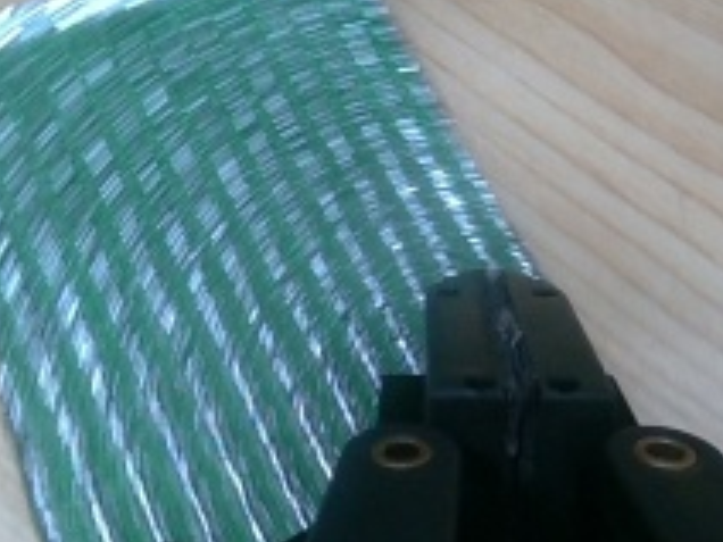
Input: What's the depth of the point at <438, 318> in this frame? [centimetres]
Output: 9.4cm
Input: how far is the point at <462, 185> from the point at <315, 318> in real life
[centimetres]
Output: 3.8cm
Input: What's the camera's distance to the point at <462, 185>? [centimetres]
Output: 13.0cm
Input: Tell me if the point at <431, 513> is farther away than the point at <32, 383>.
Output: no
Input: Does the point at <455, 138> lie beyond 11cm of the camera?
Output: yes
